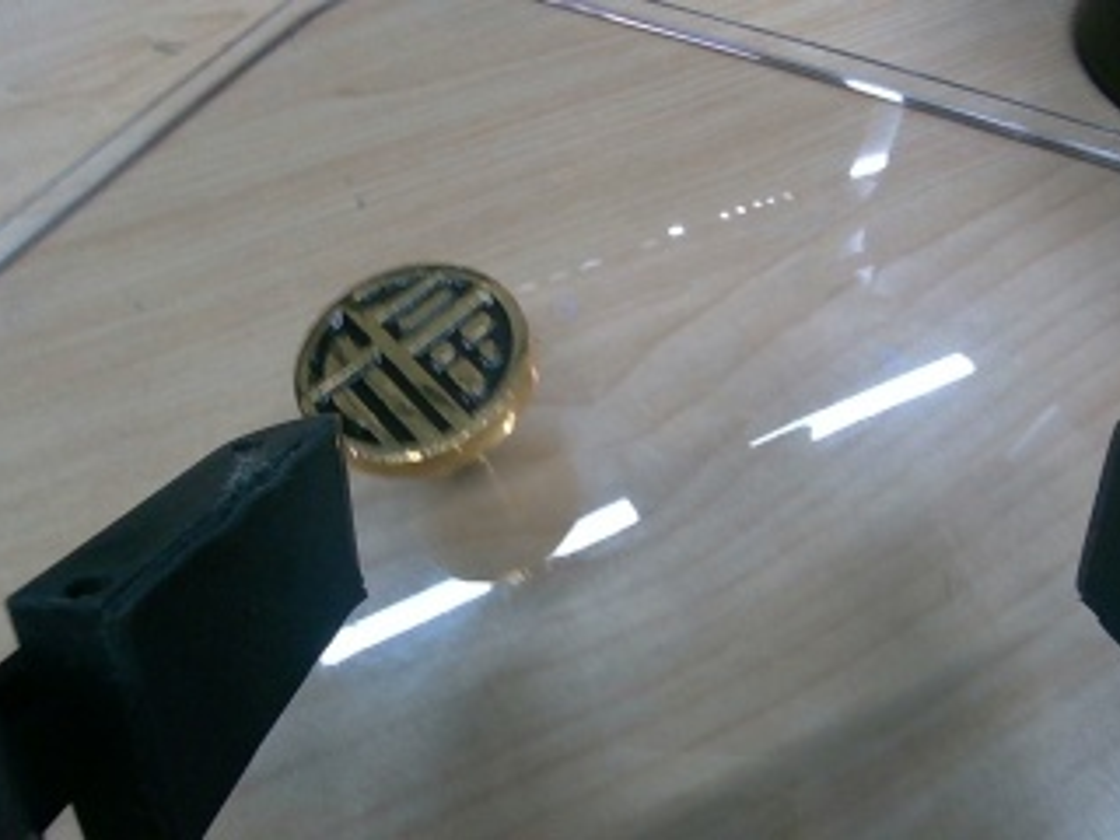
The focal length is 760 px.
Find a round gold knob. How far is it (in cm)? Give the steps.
Position in the image: (414, 358)
Edges: (299, 371), (533, 371)
Apparent size = 533 - 299 = 234 px
True size: about 3.3 cm
Distance = focal length * true size / apparent size = 760 * 3.3 / 234 = 10.7 cm
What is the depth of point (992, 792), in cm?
10.4
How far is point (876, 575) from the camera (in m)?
0.119
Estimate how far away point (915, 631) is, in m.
0.115
